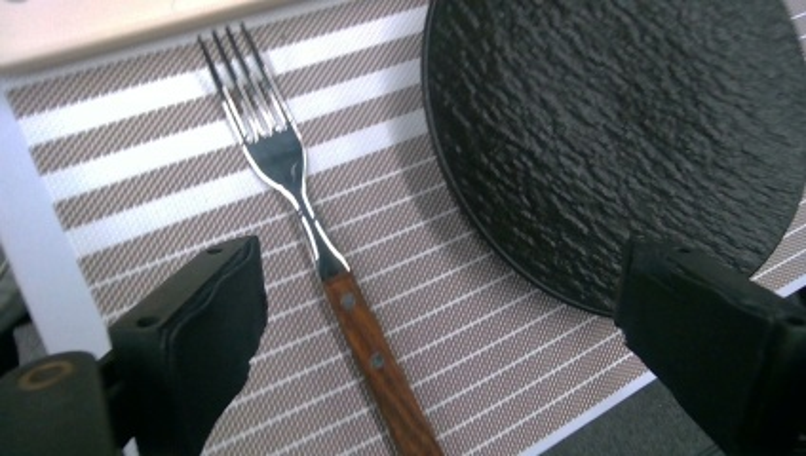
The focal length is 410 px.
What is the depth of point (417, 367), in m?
0.182
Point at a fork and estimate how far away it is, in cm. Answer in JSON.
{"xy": [255, 109], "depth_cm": 17.2}
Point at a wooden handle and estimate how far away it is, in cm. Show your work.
Pixel: (409, 428)
Endpoints: (365, 376), (394, 361)
Span in the image = sqrt((394 - 365)^2 + (376 - 361)^2) = 33 px
Physical span ≈ 1.3 cm
Depth = focal length * physical span / span in the image = 410 * 1.3 / 33 = 16.2 cm
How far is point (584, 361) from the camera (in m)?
0.201
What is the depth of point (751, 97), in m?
0.215
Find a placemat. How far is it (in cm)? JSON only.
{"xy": [519, 365], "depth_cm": 19.3}
